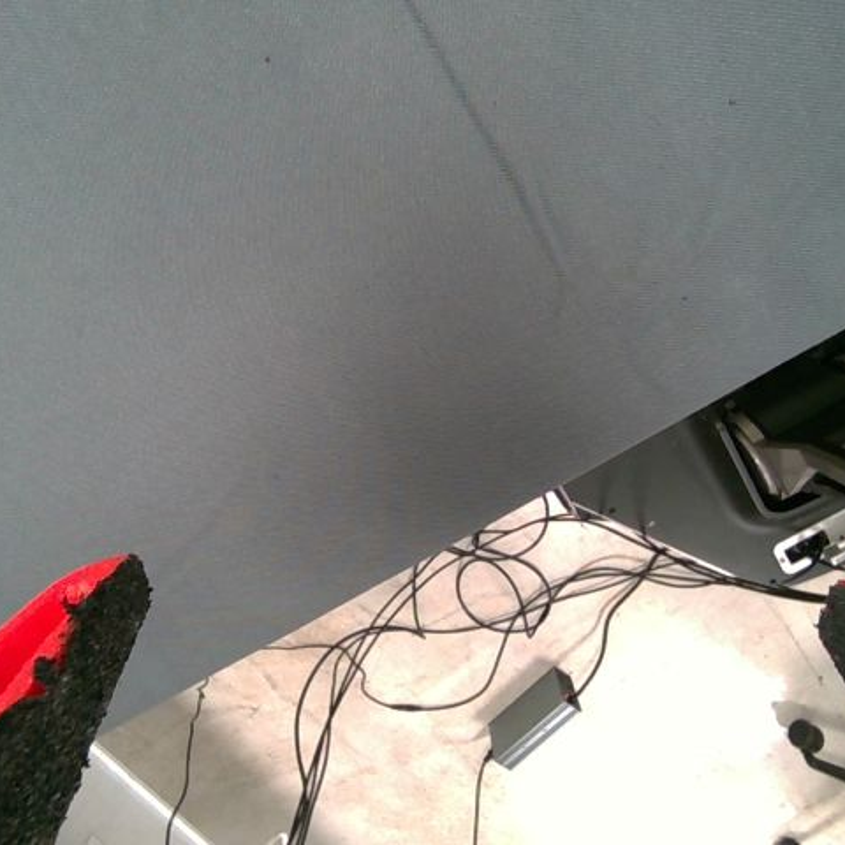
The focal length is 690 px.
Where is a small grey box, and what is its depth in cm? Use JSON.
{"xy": [530, 715], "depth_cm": 141.1}
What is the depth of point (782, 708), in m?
1.514
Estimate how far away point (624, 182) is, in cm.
22.0
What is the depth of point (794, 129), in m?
0.216
